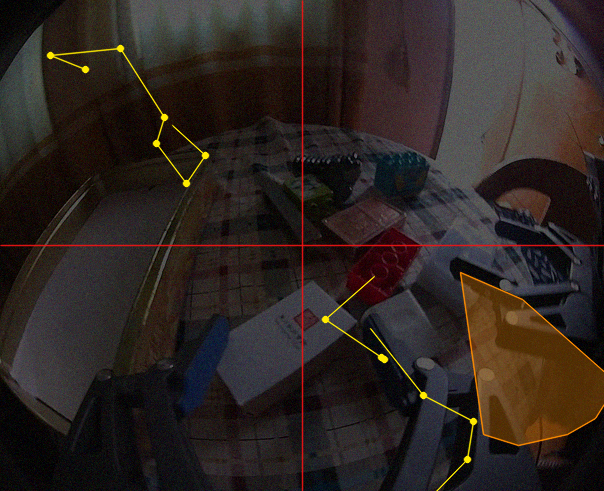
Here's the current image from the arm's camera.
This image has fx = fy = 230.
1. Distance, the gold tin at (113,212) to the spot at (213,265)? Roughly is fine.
18 centimeters
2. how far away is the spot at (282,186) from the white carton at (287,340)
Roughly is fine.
15 centimeters
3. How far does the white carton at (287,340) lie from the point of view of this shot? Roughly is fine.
11 centimeters
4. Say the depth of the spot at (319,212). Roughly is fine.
20 centimeters
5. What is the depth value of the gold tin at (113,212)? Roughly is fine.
22 centimeters
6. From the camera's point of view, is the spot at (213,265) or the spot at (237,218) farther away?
the spot at (237,218)
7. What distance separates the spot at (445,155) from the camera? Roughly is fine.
89 centimeters
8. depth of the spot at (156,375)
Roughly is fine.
6 centimeters
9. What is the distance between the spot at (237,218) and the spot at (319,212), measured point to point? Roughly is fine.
8 centimeters
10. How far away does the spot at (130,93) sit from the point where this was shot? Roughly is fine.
38 centimeters
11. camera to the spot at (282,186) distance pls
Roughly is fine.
21 centimeters
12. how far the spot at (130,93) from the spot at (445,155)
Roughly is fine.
130 centimeters
